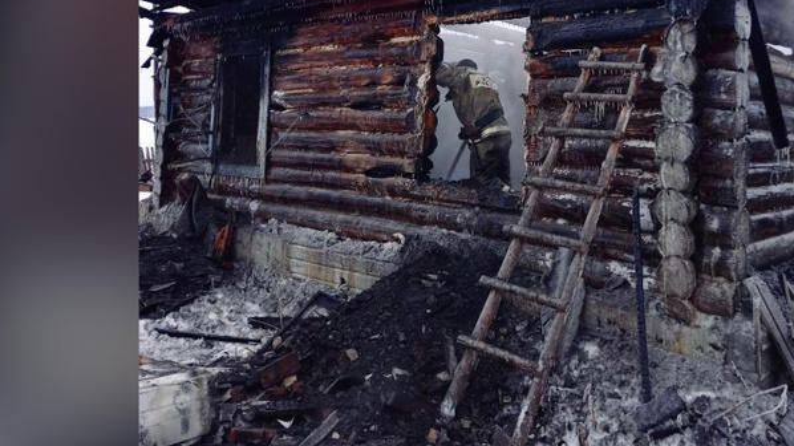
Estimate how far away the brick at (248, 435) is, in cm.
469.9
